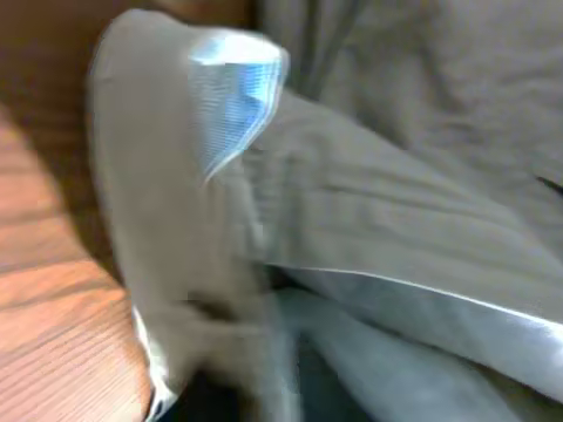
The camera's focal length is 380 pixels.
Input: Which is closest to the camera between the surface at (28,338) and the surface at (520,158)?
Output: The surface at (28,338).
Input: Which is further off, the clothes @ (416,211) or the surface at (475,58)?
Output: The surface at (475,58) is farther.
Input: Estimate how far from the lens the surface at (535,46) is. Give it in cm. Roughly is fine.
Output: It's about 22 centimeters away.
